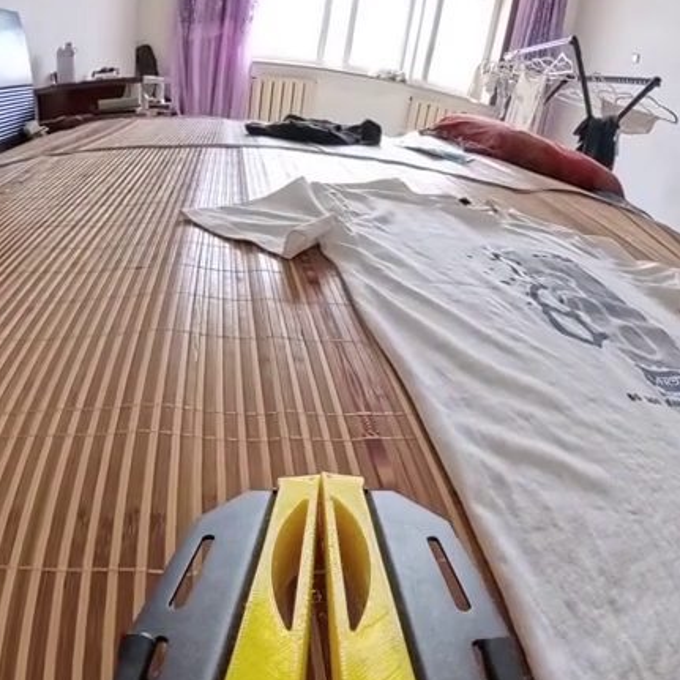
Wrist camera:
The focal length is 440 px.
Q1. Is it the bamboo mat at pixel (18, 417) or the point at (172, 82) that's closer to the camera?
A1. bamboo mat at pixel (18, 417)

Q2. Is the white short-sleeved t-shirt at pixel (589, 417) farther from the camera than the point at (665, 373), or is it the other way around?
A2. point at (665, 373)

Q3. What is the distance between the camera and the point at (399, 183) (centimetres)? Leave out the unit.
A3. 82.0

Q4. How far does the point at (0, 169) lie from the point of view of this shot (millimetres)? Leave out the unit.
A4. 823

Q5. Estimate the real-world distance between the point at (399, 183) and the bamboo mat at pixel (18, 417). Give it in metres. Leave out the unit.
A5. 0.746

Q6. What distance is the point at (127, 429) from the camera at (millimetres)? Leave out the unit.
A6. 223

